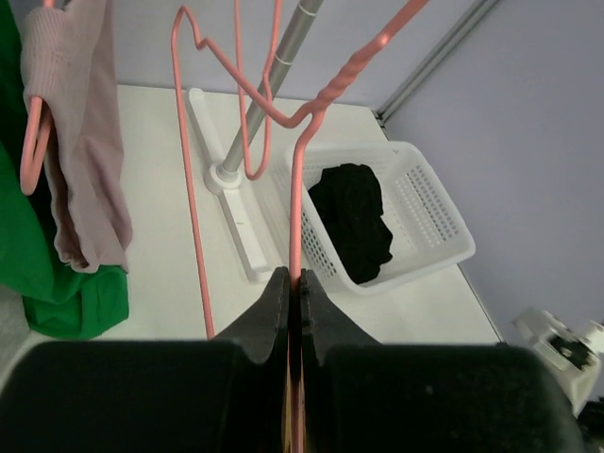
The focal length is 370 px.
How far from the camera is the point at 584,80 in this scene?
663mm

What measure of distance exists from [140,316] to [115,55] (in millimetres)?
405

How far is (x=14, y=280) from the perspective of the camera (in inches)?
12.55

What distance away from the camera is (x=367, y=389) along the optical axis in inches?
1.23

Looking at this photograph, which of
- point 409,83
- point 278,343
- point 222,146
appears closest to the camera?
point 278,343

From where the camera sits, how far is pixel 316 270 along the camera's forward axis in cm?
60.0

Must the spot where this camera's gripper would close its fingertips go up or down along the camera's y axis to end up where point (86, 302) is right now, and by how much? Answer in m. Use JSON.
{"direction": "down", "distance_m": 0.060}

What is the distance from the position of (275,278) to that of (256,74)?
67.4 cm

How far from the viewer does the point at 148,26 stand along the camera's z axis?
54.6 centimetres

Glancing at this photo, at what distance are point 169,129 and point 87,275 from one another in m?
0.31

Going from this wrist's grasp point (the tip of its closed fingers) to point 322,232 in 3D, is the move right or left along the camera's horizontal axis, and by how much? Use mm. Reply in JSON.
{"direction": "right", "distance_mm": 29}

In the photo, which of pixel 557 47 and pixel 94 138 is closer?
pixel 94 138

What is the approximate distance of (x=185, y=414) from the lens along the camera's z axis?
0.098 feet

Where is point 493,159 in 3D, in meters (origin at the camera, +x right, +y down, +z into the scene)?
(0.421, -0.157, 0.810)

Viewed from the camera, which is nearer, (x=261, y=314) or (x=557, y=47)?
(x=261, y=314)

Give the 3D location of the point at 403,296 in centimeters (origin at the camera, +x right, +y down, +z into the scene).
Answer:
(18.7, 12.5, 68.7)

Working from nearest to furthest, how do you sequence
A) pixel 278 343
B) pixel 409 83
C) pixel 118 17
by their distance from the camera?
pixel 278 343
pixel 118 17
pixel 409 83

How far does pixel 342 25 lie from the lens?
27.09 inches

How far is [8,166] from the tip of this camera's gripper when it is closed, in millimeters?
226

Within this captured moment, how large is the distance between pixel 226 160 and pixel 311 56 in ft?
1.06

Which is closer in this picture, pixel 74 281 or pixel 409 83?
pixel 74 281

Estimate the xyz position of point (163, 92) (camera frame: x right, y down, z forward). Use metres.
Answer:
(-0.248, -0.245, 0.648)

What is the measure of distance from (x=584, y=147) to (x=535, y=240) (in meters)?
0.20

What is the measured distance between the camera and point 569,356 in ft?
0.92

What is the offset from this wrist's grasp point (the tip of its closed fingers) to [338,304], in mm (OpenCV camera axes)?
(59, 103, 457)

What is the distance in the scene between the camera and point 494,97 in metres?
0.79

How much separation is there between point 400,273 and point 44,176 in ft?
1.94
